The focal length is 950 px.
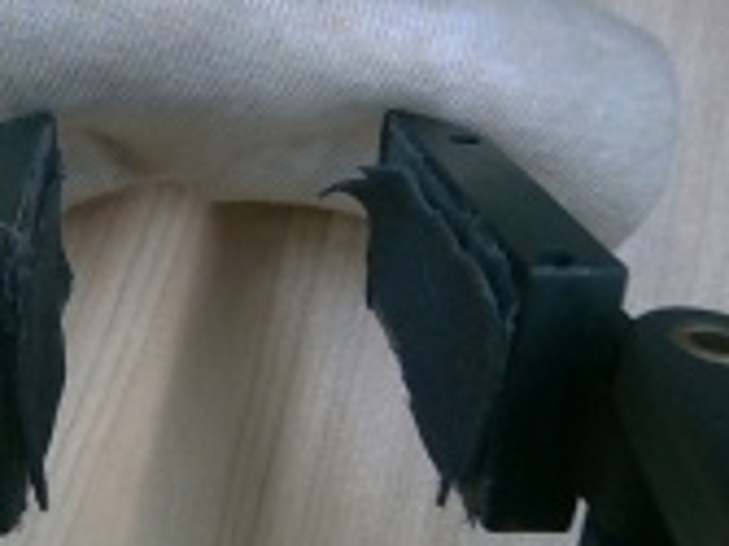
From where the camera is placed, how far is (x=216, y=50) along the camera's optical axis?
0.314 ft

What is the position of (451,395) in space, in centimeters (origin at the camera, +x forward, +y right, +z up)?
(9.1, 0.7, -1.1)

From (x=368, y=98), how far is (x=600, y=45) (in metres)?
0.025

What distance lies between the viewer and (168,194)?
0.140 metres

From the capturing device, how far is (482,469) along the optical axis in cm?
8.7

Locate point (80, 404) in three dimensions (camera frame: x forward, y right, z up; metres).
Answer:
(0.134, -0.041, -0.019)

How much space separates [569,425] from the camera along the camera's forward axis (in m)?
0.086

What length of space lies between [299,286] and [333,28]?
52 millimetres

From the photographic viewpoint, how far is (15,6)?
0.091m

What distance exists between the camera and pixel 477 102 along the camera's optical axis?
0.337 ft

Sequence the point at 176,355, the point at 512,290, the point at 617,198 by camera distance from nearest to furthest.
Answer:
the point at 512,290
the point at 617,198
the point at 176,355

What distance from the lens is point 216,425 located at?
0.448 feet

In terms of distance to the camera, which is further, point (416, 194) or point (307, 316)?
point (307, 316)

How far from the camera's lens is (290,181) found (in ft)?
0.381

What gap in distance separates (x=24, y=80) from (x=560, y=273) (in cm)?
5.7

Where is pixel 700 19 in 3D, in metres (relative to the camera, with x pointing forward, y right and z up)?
(0.158, 0.051, 0.039)

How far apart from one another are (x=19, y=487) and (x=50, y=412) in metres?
0.010

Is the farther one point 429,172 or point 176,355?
point 176,355

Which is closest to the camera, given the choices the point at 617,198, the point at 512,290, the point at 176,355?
the point at 512,290

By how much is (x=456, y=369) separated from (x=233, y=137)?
0.036 metres

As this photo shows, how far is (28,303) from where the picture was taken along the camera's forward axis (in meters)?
0.080

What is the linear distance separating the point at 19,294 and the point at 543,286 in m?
0.042

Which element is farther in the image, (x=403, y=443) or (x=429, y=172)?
(x=403, y=443)
